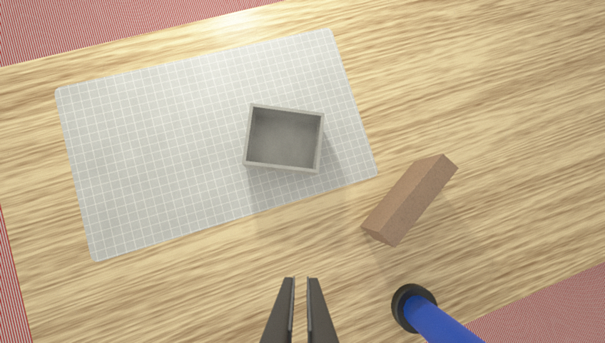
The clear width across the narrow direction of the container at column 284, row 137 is 10 centimeters.
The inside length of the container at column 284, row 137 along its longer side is 13 centimeters.
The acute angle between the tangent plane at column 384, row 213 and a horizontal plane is 90 degrees.
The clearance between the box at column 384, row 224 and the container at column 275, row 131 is 14 centimeters.
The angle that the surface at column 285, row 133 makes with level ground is 0 degrees.
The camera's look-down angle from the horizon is 82 degrees.
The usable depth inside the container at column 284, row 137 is 5 centimeters.
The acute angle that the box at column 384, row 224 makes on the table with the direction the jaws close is 49 degrees.
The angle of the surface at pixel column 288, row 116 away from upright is 1 degree.
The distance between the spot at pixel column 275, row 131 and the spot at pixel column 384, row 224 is 28 centimeters.
